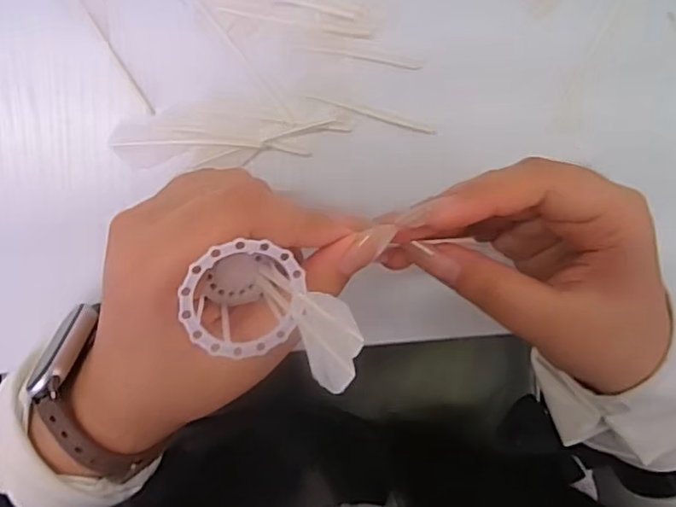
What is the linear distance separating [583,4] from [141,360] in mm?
257

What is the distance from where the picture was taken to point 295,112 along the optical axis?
0.267m

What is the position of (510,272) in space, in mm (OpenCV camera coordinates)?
(64, 7, 215)

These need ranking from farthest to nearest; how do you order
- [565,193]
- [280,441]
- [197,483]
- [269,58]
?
[280,441] > [197,483] > [269,58] > [565,193]

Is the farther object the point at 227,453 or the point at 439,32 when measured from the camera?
the point at 227,453

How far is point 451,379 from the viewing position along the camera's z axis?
43.1 cm

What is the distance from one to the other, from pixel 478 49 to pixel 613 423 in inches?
7.17

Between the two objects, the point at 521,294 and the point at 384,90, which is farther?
the point at 384,90

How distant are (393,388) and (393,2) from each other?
0.277 meters

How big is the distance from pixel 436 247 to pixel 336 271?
1.69 inches

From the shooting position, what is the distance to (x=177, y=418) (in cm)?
22.6

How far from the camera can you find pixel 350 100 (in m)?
0.270

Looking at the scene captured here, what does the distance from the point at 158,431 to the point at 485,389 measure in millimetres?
265

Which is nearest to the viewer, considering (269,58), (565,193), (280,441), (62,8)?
(565,193)

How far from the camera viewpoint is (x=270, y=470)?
0.369 metres

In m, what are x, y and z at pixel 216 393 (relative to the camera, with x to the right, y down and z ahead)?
(-0.046, 0.053, 0.218)

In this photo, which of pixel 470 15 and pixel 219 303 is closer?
pixel 219 303

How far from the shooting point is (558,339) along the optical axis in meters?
0.213

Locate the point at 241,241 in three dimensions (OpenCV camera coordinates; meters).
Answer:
(-0.030, -0.004, 0.179)

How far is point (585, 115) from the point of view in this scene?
0.907ft

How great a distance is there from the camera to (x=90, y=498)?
0.236m

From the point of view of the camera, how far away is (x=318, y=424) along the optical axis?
0.412 m
